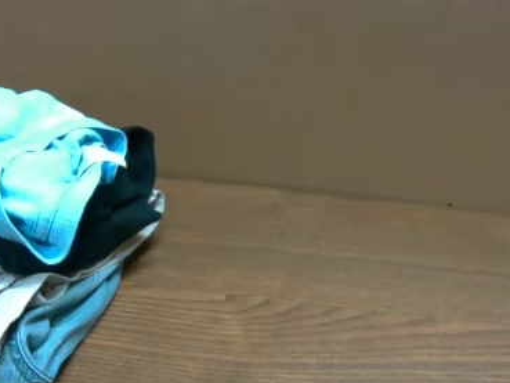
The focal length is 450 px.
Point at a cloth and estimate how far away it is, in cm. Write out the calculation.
Position in the image: (53, 327)
Endpoints: (20, 319), (53, 380)
Size in the image = sqrt((53 - 20)^2 + (380 - 319)^2) = 69 px
Actual size ≈ 4.5 cm
Distance = focal length * actual size / size in the image = 450 * 4.5 / 69 = 29.3 cm
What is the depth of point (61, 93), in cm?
58.7
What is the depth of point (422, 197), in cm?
60.7
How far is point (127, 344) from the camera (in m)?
0.34
